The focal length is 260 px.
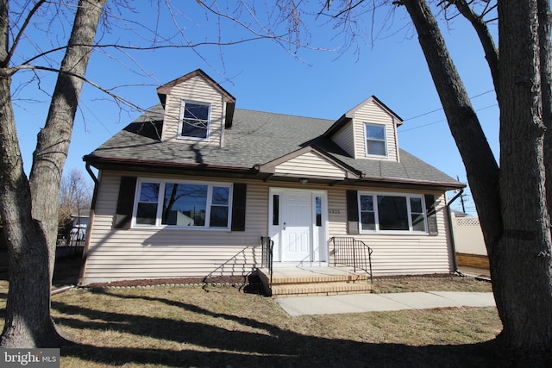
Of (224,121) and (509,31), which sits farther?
(224,121)

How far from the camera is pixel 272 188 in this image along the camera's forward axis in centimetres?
775

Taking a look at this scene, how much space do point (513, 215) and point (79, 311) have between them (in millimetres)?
6173

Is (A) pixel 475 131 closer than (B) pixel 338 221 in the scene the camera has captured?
Yes

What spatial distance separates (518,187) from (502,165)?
27 centimetres

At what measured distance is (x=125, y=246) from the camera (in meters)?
6.61

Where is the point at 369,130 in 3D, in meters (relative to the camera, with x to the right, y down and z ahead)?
(3.44, -1.97, 9.73)

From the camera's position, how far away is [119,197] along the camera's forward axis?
262 inches

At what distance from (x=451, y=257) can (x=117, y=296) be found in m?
9.64

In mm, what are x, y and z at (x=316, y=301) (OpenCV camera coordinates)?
(852, 2439, 5496)

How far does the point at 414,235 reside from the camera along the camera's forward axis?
8.50 meters

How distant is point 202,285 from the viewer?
6.68 m

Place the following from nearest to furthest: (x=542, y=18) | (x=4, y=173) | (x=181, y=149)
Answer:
(x=4, y=173), (x=542, y=18), (x=181, y=149)

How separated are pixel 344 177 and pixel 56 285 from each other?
24.8 feet

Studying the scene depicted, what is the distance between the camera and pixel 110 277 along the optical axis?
6445 millimetres

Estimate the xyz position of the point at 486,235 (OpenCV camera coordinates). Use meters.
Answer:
(2.34, 0.58, 2.95)

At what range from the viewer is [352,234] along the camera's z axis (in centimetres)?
805

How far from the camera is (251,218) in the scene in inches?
294

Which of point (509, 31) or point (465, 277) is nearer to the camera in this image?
point (509, 31)

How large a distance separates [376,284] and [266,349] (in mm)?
4849

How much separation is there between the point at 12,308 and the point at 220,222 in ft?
15.6

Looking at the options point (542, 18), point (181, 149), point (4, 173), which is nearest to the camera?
point (4, 173)

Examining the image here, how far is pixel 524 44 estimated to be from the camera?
2.62 meters
